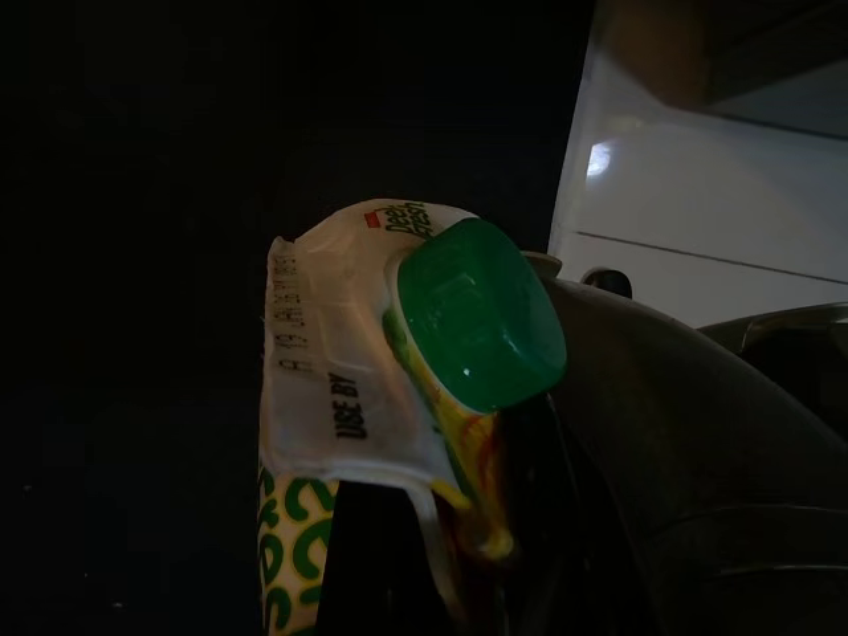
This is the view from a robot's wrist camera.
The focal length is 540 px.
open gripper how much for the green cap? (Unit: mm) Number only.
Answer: 19
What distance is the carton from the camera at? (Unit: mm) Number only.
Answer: 67
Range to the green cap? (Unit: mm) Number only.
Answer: 67
